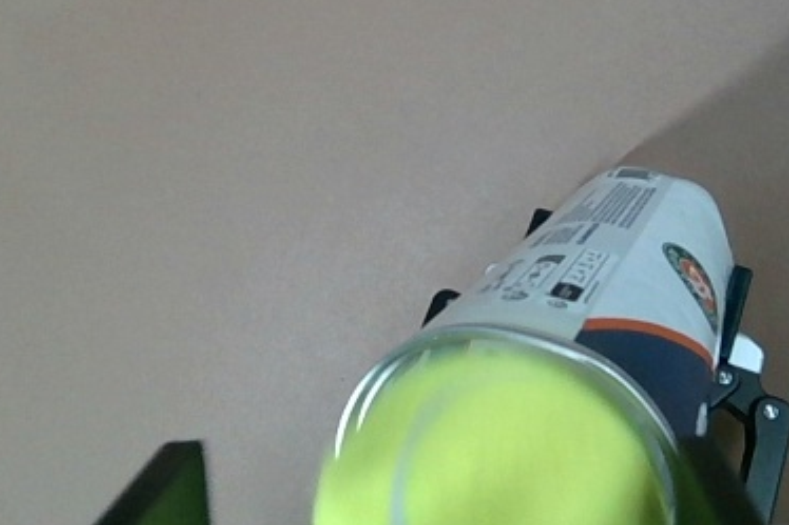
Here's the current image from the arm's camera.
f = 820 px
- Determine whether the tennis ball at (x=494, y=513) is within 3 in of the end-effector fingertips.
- Yes.
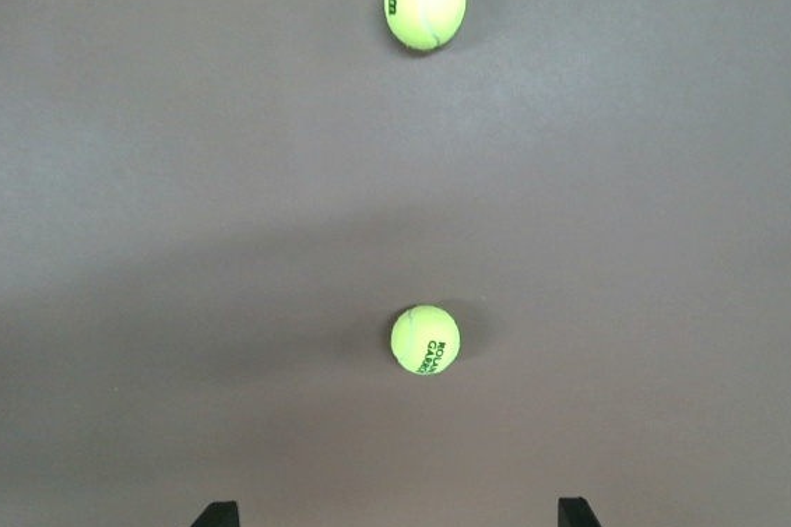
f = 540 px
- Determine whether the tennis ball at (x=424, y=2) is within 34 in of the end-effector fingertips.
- Yes.
